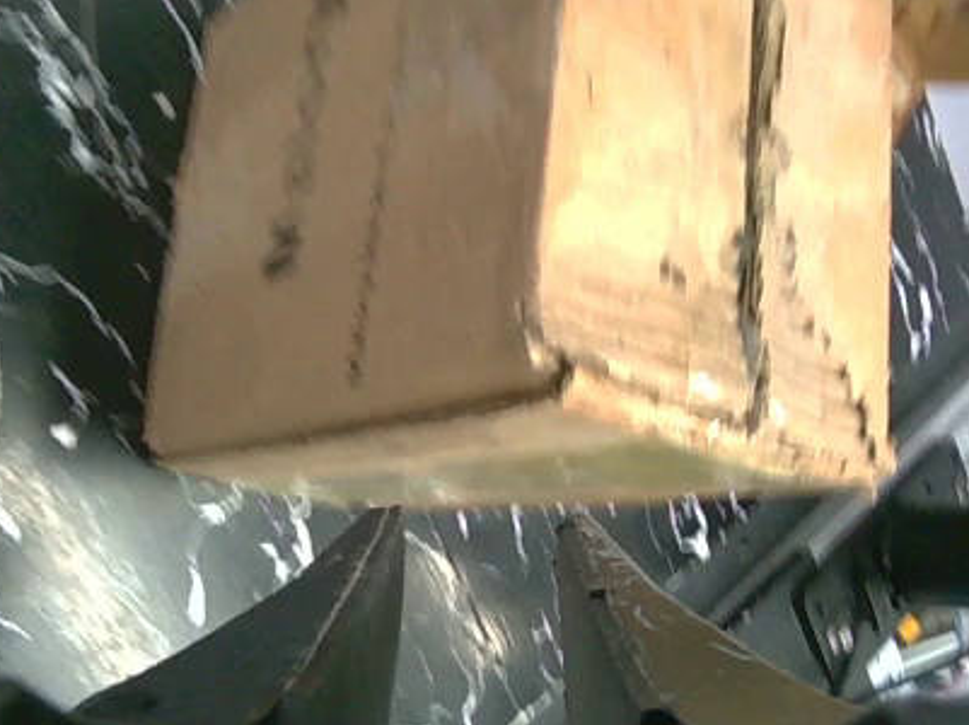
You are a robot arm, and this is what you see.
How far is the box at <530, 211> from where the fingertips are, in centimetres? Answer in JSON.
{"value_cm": 5.4}
